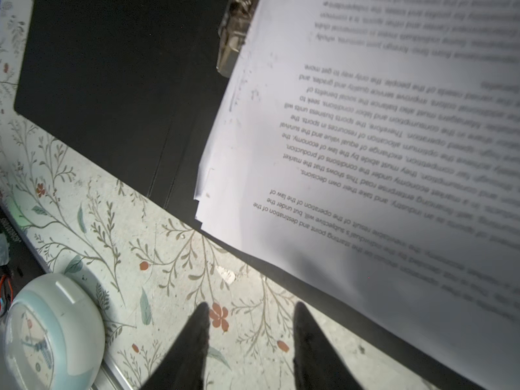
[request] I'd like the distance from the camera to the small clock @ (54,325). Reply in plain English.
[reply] Depth: 17.7 centimeters.
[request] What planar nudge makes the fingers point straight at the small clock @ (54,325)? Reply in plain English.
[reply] 15.9 centimeters left and 8.4 centimeters down, then it's aligned.
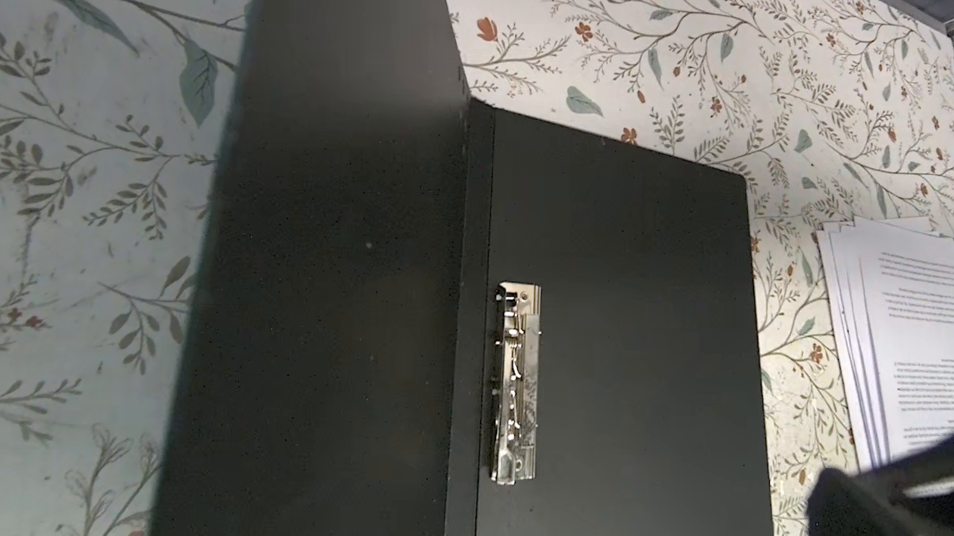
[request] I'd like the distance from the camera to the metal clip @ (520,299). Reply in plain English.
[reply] Depth: 32.0 centimeters.
